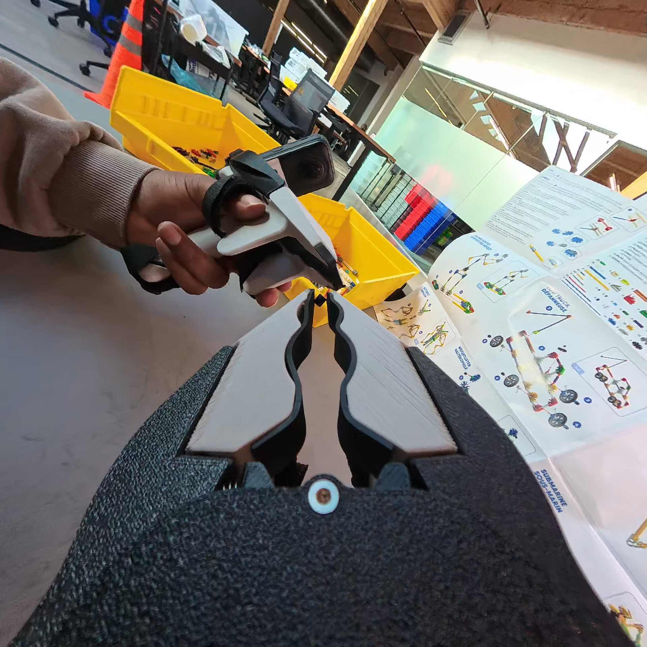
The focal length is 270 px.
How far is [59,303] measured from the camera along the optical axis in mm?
214

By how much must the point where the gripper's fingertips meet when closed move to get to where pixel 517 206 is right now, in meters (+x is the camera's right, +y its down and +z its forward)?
(0.335, -0.187, 0.316)

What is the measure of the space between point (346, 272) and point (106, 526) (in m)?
0.57

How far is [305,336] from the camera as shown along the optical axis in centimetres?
10.9

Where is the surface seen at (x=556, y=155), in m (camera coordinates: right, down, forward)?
(3.015, -2.173, 3.512)

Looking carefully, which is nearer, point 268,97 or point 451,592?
point 451,592

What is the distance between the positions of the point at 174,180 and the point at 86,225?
81 mm

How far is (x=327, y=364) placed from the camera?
0.35 metres

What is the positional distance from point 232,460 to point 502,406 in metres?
0.38

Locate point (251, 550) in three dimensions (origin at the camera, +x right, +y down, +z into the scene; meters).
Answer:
(-0.012, 0.038, 0.045)

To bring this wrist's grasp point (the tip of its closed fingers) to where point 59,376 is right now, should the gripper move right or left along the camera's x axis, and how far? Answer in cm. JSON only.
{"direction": "left", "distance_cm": 17.8}

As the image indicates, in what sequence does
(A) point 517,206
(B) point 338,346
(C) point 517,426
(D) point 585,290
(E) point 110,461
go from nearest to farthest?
(B) point 338,346, (E) point 110,461, (C) point 517,426, (D) point 585,290, (A) point 517,206

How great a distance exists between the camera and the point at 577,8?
328.2 cm

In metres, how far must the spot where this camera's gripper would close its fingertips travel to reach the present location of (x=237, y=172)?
0.12

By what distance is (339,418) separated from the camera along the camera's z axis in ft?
0.26

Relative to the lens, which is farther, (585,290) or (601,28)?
(601,28)

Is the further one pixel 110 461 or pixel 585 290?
pixel 585 290

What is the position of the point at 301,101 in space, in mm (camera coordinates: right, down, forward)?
(-267, -2724, 3338)

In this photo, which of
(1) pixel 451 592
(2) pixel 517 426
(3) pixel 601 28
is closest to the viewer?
(1) pixel 451 592

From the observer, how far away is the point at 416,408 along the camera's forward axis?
74 mm

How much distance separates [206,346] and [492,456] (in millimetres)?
254

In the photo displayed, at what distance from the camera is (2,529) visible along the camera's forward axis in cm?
12.9

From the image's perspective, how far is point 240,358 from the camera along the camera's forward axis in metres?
0.09

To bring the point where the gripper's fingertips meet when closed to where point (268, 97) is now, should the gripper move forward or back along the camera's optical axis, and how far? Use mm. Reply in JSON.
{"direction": "forward", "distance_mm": 3370}

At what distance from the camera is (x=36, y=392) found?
0.17m

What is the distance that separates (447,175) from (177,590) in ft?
18.17

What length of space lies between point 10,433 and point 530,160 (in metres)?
5.20
